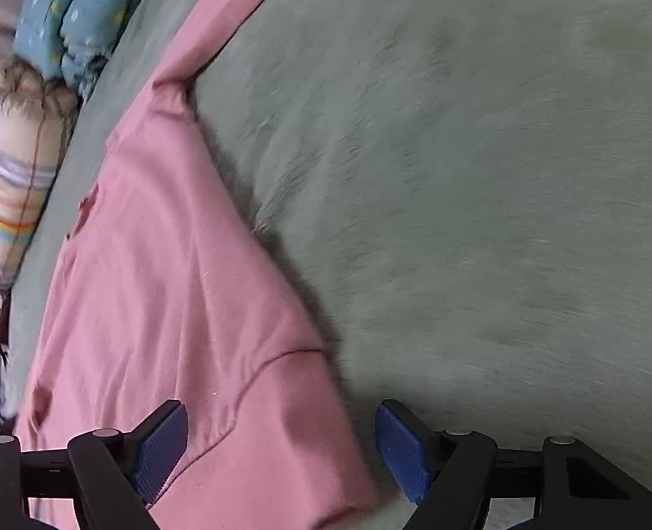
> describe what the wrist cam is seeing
A pink long-sleeved garment lies on a greyish-green fabric surface, with gripper fingers at the bottom and patterned fabric items at the upper left.
> Would the spot at pixel (228, 90) be more than 70 cm from the camera in this shot? Answer yes or no.
No
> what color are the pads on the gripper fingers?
Dark blue
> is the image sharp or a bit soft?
A bit soft
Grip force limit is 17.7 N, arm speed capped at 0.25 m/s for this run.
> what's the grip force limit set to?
The grip force limit is 17.7 N.
